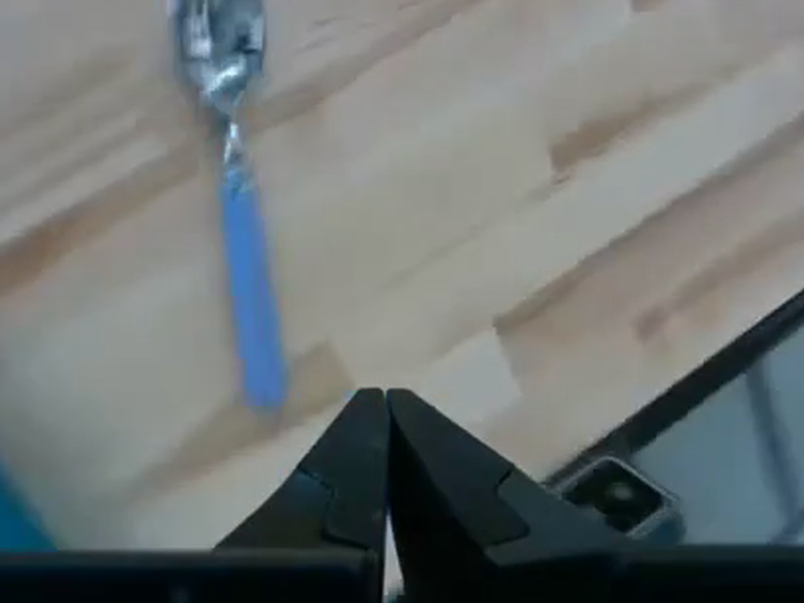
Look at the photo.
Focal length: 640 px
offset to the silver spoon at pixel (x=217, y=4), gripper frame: Left by 50 mm, up by 79 mm and forward by 149 mm.
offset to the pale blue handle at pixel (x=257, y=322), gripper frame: Left by 39 mm, down by 35 mm and forward by 137 mm.
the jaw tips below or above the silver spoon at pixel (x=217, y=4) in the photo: Below.
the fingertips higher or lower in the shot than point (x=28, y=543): Higher.
